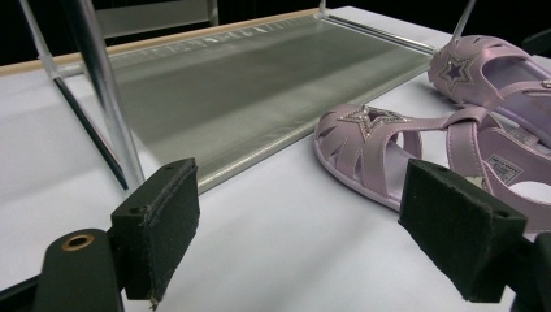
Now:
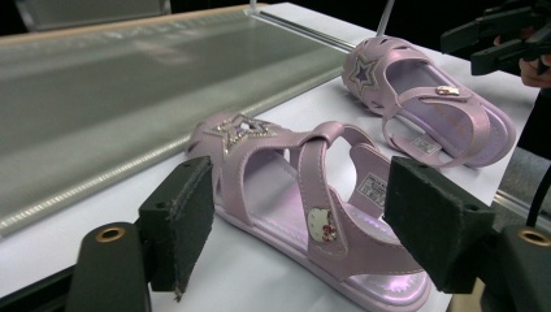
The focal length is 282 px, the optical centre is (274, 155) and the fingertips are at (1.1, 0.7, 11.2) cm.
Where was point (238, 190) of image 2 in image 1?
[380, 166]
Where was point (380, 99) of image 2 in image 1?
[475, 94]
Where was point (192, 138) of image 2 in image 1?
[322, 125]
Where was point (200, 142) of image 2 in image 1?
[336, 127]
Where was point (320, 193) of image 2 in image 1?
[473, 164]
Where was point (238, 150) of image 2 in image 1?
[378, 132]
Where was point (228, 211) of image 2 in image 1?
[365, 185]
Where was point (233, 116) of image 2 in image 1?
[361, 105]
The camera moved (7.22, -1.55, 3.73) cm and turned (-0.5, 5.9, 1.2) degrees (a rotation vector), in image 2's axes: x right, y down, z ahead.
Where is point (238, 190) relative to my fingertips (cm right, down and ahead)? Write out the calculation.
In image 1: (380, 166)
Lens distortion: small
Without the rotation = (380, 166) rotated by (0.5, -5.9, -1.2) degrees = (348, 161)
Shift in x = 348 - 238 = 110 px
Pixels from centre = 348 - 274 = 74 px
Depth = (focal length * move right - pixels from centre * move ahead) / shift = (282 * 7.22 - 74 * 3.73) / 110 = (2036.04 - 276.02) / 110 = 1760.02 / 110 = 16.0 cm
Right of the camera = (x - centre x) * depth / focal length = (238 - 274) * 16.0 / 282 = -2.0 cm
Down from the camera = (y - centre y) * depth / focal length = (190 - 155) * 16.0 / 282 = 2.0 cm
From the fingertips = (right, down, depth) - fingertips = (-2.0, 2.0, 16.0) - (1.1, 0.7, 11.2) = (-3.1, 1.3, 4.8) cm
Would the fingertips close on that exact spot? no
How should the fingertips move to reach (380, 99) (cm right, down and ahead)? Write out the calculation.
In image 1: (475, 94)
Lens distortion: small
Without the rotation = (475, 94) rotated by (0.5, -5.9, -1.2) degrees = (433, 92)
Shift in x = 433 - 380 = 53 px
Pixels from centre = 433 - 274 = 159 px
Depth = (focal length * move right - pixels from centre * move ahead) / shift = (282 * 7.22 - 159 * 3.73) / 53 = (2036.04 - 593.07) / 53 = 1442.97 / 53 = 27.2 cm
Right of the camera = (x - centre x) * depth / focal length = (380 - 274) * 27.2 / 282 = 10.2 cm
Down from the camera = (y - centre y) * depth / focal length = (99 - 155) * 27.2 / 282 = -5.4 cm
From the fingertips = (right, down, depth) - fingertips = (10.2, -5.4, 27.2) - (1.1, 0.7, 11.2) = (9.1, -6.1, 16.0) cm
Would the fingertips close on that exact spot? no
